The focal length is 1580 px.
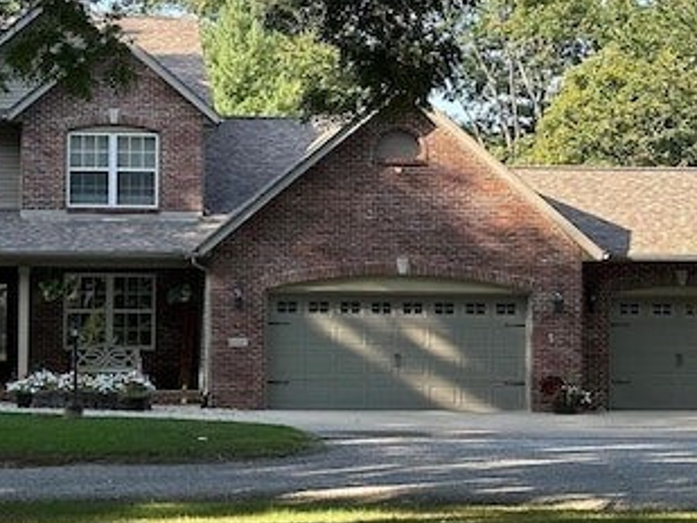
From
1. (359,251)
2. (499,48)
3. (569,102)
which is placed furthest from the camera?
(499,48)

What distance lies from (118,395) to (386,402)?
5048mm

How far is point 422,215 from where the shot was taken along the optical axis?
28.2 metres

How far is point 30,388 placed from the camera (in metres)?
26.6

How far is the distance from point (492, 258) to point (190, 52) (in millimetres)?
8027

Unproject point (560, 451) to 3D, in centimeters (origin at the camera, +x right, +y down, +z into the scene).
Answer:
(265, 238, 2012)

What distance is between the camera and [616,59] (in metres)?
43.0

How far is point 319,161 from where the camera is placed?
2776 cm

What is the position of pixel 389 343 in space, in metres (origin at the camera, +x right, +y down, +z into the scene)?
(0.72, 1.47, 28.47)

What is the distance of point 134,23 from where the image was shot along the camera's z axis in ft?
109

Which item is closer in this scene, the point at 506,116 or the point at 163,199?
the point at 163,199

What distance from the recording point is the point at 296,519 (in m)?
12.8

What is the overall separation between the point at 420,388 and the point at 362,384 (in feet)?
3.48

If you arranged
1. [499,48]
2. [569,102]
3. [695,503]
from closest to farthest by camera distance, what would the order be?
[695,503], [569,102], [499,48]

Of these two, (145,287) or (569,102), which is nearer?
(145,287)

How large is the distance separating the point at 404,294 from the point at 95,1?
1339 centimetres

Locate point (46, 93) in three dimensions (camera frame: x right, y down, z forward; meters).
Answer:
(-5.62, -3.12, 29.15)

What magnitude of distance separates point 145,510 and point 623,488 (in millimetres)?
5148

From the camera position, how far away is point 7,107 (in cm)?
2959

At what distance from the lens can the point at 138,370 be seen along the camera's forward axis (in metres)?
29.3

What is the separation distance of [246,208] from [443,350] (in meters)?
4.42

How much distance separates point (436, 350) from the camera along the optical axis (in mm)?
28569

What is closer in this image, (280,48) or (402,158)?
(402,158)
